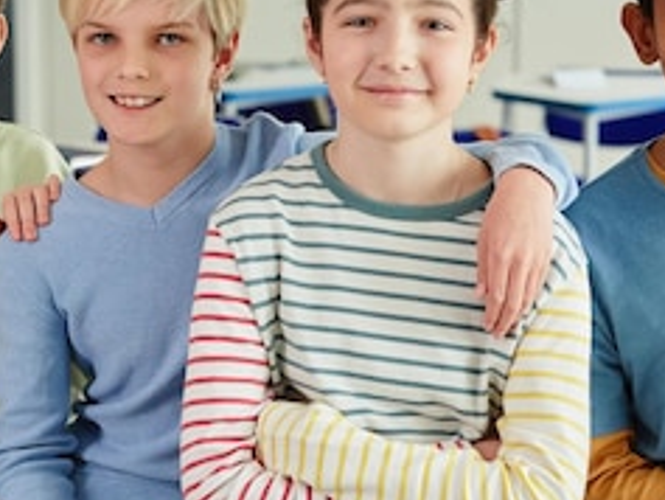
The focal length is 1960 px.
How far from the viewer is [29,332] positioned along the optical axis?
207 centimetres

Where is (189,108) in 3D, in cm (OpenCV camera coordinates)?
(-15, -15, 208)

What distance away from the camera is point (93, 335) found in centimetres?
207

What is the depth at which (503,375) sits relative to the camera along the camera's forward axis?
73.2 inches

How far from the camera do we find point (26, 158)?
7.69 feet

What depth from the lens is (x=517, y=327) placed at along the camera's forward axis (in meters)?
1.85

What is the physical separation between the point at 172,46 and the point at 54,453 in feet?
1.48

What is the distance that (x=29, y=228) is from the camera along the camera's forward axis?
6.80ft

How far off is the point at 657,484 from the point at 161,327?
54 centimetres

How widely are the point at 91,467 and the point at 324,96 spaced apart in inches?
166

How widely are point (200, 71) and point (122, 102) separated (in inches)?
3.8

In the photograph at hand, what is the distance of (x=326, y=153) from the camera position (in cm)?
196

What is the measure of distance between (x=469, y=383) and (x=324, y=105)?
4395mm

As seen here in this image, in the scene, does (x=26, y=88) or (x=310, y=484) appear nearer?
(x=310, y=484)

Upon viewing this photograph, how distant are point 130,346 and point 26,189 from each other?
222mm

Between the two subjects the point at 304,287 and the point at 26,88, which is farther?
the point at 26,88

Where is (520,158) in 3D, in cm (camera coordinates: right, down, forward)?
(18, -9, 194)

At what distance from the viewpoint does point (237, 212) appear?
1917mm

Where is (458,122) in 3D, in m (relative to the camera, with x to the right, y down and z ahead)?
(0.53, -0.54, 8.35)

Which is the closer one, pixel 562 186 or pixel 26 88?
pixel 562 186

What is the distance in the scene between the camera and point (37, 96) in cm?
838
